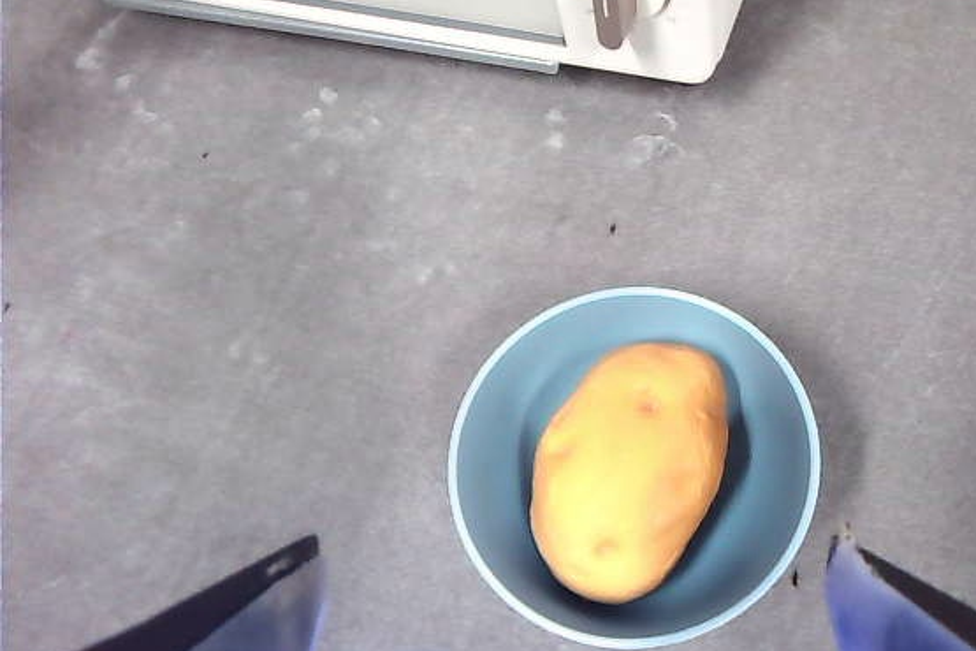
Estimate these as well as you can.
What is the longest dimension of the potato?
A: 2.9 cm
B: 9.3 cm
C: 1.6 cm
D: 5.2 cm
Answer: B
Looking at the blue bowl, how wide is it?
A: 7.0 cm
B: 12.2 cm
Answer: B
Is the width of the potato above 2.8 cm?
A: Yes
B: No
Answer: A
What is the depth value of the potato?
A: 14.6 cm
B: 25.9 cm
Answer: B
